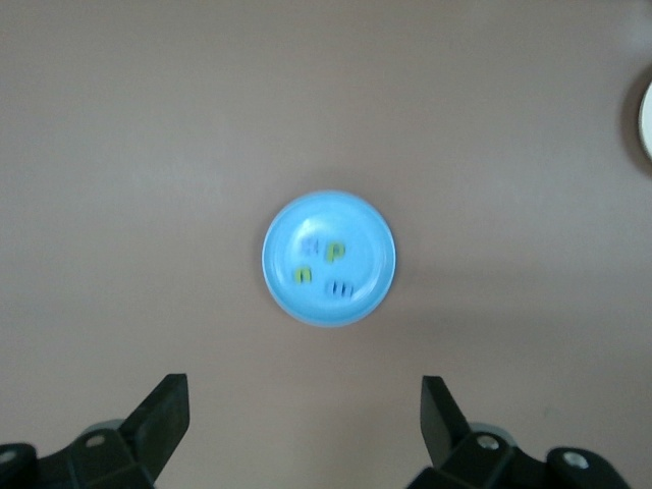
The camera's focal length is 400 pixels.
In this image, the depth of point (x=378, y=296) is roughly 23.7 in.
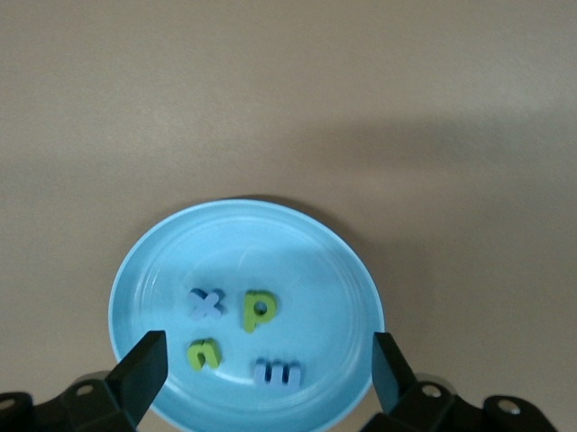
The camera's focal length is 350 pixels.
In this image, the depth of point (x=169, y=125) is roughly 9.7 in.
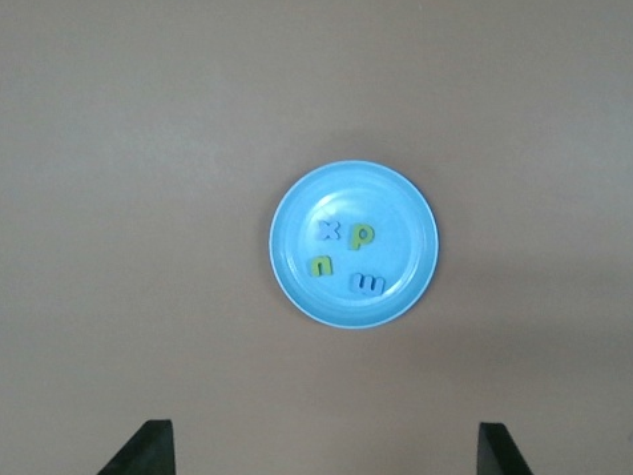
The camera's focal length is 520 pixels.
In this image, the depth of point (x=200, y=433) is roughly 26.2 in.
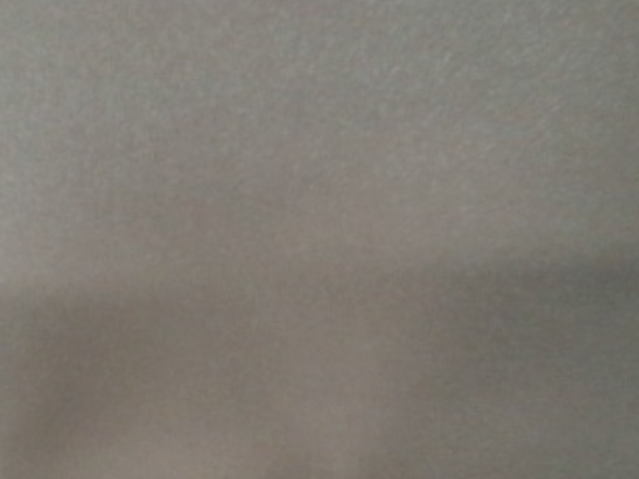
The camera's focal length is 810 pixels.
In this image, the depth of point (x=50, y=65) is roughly 5.6 in.
